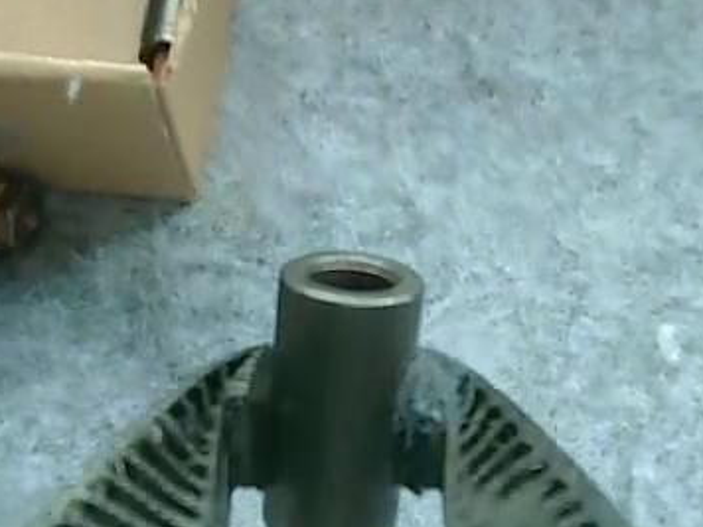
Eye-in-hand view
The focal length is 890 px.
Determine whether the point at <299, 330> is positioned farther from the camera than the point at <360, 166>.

no

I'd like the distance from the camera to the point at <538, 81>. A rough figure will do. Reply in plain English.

Its depth is about 236 mm.

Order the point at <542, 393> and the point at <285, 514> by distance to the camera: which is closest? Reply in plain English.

The point at <285, 514> is closer.

